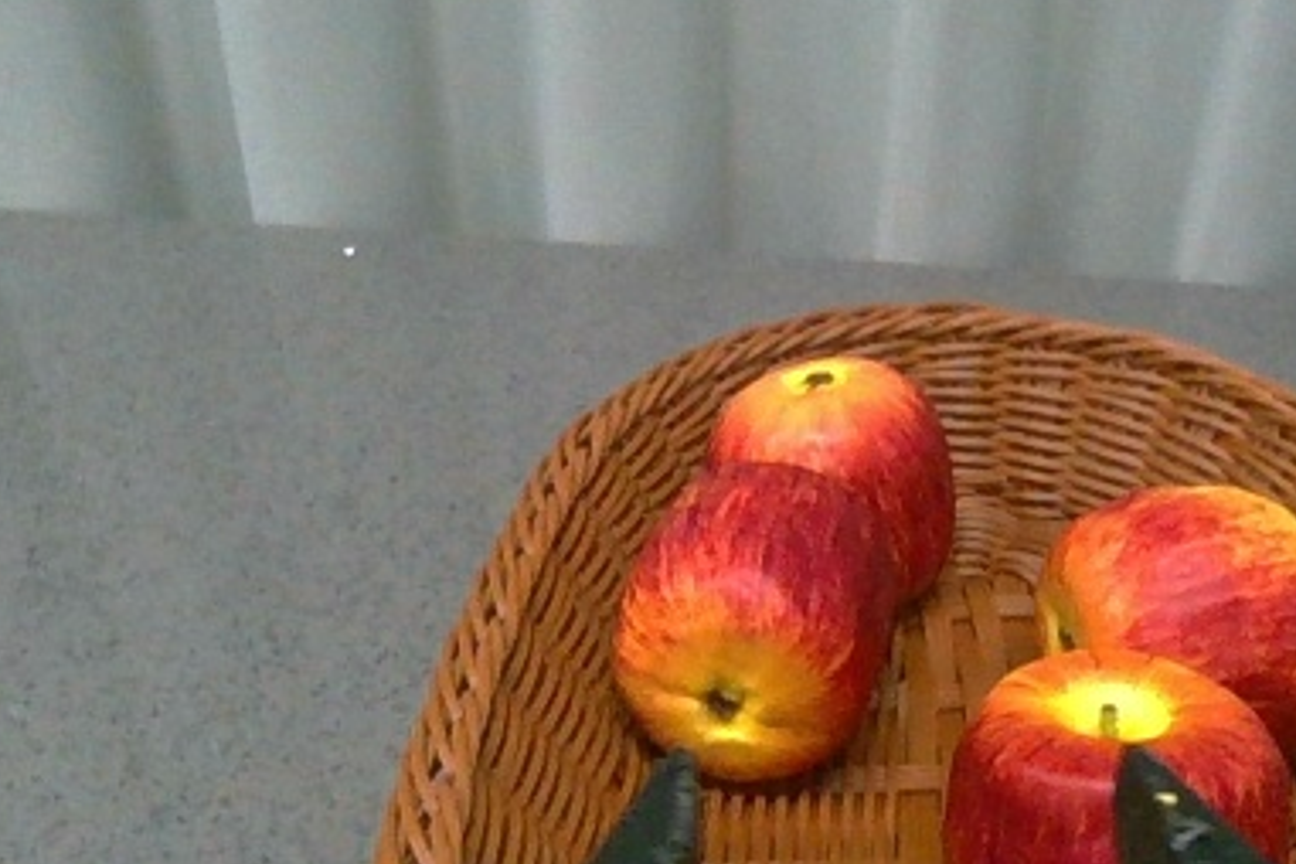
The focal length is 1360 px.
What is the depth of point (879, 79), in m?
0.612
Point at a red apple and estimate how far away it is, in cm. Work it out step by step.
Pixel: (848, 416)
Endpoints: (755, 380), (953, 524)
Span in pixels = sqrt((953 - 755)^2 + (524 - 380)^2) = 245 px
Actual span: about 6.7 cm
Depth = focal length * actual span / span in pixels = 1360 * 6.7 / 245 = 37.2 cm
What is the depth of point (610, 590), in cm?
35.4
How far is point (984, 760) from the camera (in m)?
0.259
